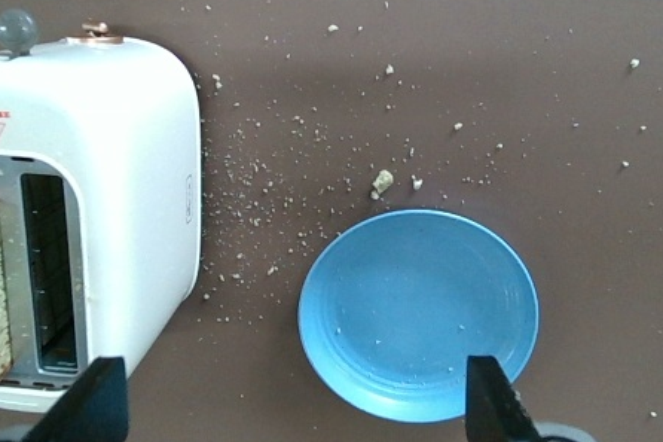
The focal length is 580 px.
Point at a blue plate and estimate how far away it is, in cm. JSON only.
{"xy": [416, 292], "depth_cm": 49.2}
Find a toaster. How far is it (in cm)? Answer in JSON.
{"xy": [81, 125], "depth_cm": 30.9}
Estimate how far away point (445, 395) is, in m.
0.505
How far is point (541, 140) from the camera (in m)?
0.456
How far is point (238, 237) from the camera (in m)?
0.495
